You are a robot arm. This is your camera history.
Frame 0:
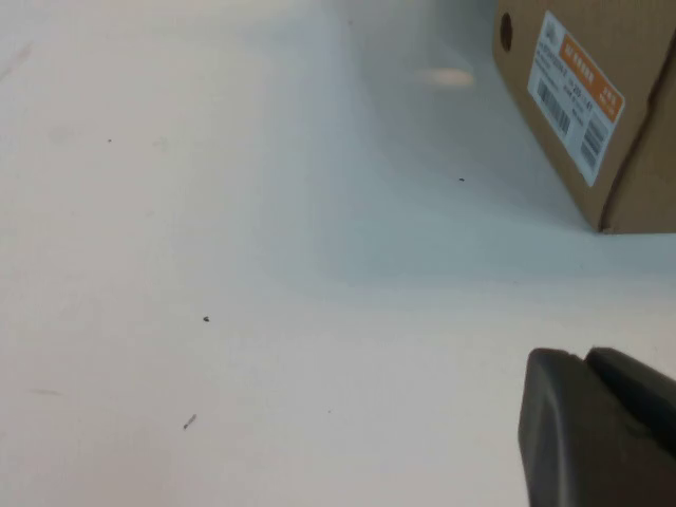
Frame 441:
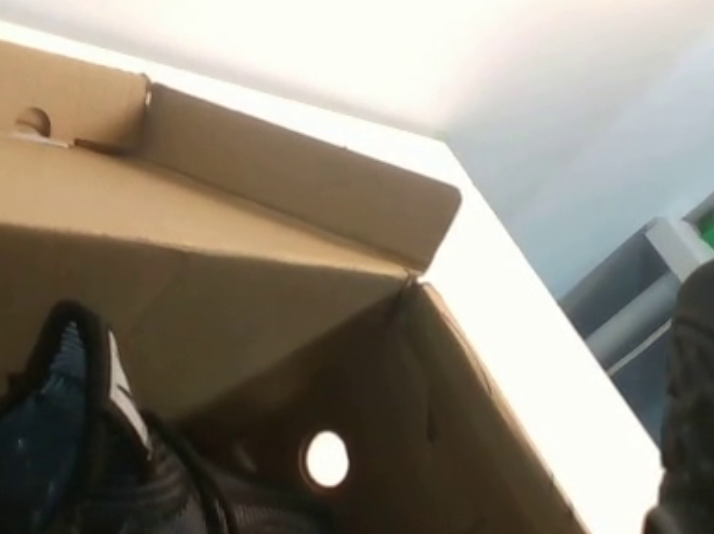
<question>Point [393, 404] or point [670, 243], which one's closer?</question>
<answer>Point [393, 404]</answer>
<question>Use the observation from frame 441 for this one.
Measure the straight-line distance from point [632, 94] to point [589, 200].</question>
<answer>6.5 in</answer>
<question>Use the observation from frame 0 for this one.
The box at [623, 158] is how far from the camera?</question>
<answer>11.9 in</answer>
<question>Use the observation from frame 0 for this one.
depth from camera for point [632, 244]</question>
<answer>13.0 in</answer>
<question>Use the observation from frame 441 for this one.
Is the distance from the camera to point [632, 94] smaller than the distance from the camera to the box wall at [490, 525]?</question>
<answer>No</answer>
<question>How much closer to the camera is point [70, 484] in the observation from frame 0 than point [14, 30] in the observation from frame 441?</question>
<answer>17.5 in</answer>
